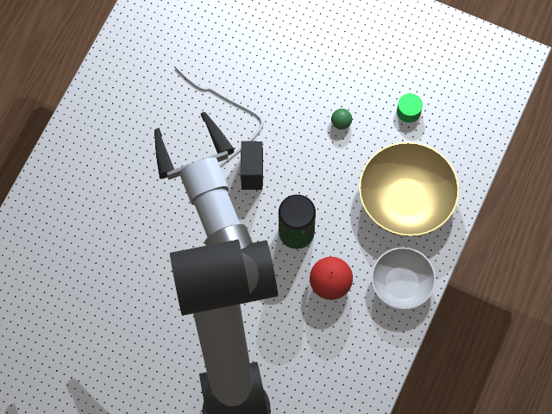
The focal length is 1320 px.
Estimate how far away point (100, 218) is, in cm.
245.7
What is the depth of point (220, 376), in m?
2.04
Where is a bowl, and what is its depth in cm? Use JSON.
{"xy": [409, 189], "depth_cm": 246.6}
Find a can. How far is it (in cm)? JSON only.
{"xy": [297, 221], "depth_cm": 232.3}
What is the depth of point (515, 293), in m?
3.17
